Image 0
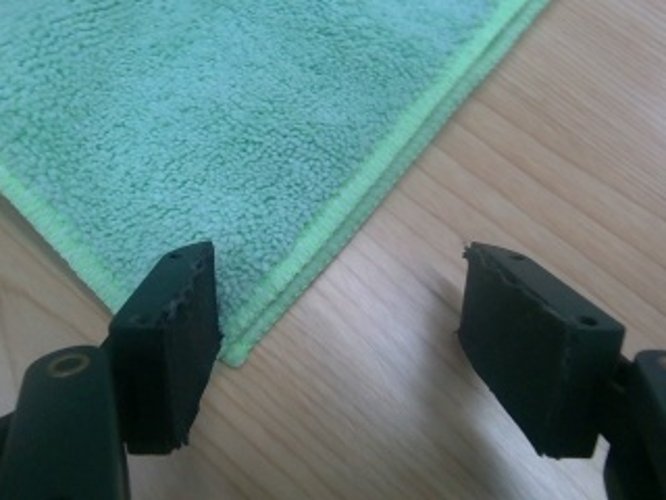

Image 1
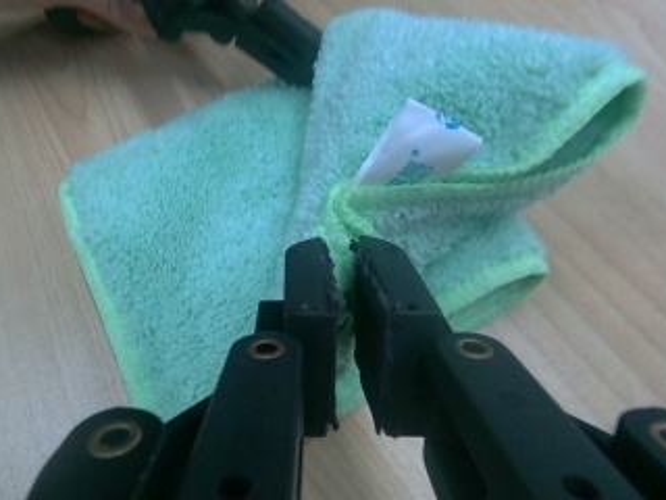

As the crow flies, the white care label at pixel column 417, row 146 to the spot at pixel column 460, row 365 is 5.0 centimeters.
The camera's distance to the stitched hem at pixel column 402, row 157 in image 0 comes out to 12.2 centimeters.
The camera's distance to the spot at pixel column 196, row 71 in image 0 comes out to 11.8 centimeters.
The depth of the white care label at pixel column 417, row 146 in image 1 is 9.8 centimeters.
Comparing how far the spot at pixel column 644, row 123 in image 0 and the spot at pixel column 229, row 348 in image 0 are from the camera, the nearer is the spot at pixel column 229, row 348 in image 0.
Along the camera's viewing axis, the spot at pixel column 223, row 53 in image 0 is 12.2 centimeters out.
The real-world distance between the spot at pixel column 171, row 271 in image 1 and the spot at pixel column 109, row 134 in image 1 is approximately 8.4 centimeters.
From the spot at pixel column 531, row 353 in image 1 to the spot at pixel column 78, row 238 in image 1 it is 15.1 centimeters.
